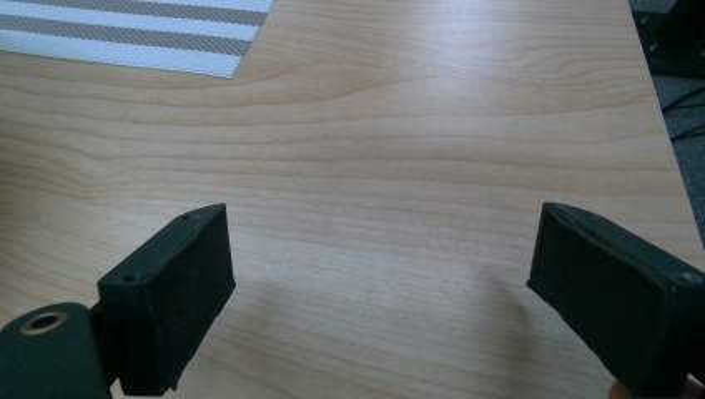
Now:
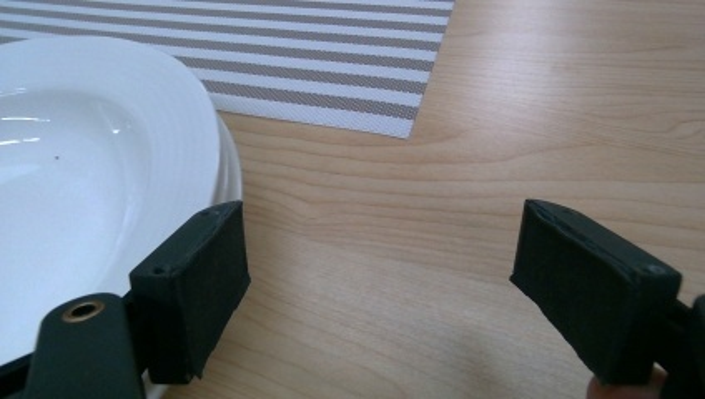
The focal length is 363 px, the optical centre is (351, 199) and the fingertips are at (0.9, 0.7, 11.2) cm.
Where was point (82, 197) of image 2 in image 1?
out of view
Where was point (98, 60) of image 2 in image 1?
out of view
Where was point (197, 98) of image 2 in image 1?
out of view
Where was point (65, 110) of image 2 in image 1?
out of view
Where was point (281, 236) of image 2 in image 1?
[55, 202]
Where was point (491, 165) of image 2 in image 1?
[320, 104]
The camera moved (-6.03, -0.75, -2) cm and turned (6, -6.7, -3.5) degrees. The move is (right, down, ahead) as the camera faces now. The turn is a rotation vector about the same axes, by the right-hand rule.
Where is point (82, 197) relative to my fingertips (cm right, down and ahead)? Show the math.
Match in image 1: out of view, so can't triangulate
Depth by eye ≈ 15.3 cm
Right of the camera ≈ -11.5 cm
Down from the camera ≈ -0.1 cm
Offset = (right, down, depth) − fingertips = (-11.5, -0.1, 15.3) − (0.9, 0.7, 11.2) = (-12.4, -0.8, 4.1) cm
Is that point where the fingertips would close? no
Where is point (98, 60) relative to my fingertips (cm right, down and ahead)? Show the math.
Match in image 1: out of view, so can't triangulate
Depth by eye ≈ 16.4 cm
Right of the camera ≈ -11.6 cm
Down from the camera ≈ -6.3 cm
Offset = (right, down, depth) − fingertips = (-11.6, -6.3, 16.4) − (0.9, 0.7, 11.2) = (-12.5, -7.0, 5.2) cm
Is that point where the fingertips would close? no
